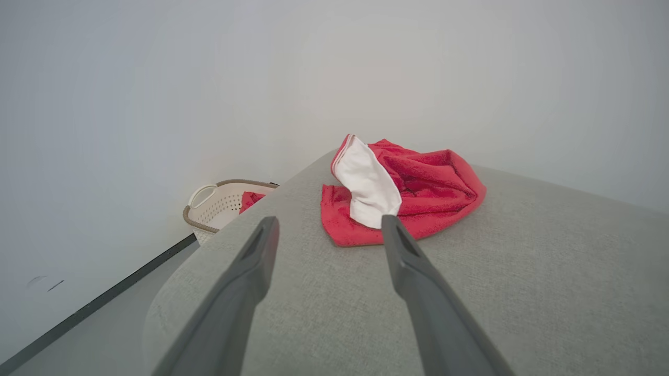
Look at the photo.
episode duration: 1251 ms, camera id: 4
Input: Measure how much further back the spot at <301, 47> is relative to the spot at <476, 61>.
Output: 17.0 cm
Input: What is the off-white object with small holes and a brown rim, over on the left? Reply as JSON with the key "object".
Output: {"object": "basket"}
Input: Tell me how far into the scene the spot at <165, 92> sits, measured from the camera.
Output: 62.3 cm
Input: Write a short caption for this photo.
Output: Gripper reaching towards fabric on a grey surface
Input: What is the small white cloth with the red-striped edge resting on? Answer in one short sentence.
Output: It is resting on a larger red cloth.
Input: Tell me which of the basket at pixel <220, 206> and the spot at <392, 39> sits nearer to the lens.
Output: The spot at <392, 39>
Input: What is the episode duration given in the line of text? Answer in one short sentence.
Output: The episode duration is 1251 ms.
